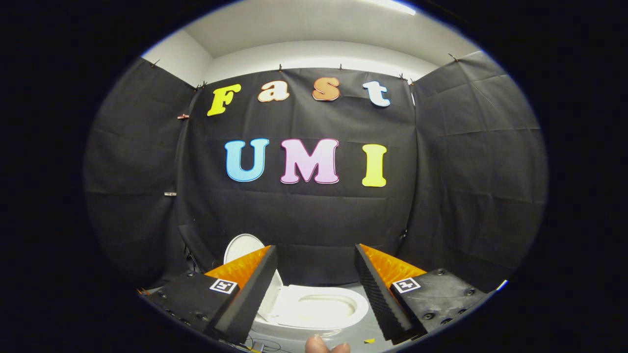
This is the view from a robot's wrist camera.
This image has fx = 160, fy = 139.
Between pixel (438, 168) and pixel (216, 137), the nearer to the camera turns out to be pixel (438, 168).
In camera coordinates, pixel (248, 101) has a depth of 1.008 meters.
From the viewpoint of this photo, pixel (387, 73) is 0.991 meters away.
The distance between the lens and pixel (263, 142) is 1.004 meters.
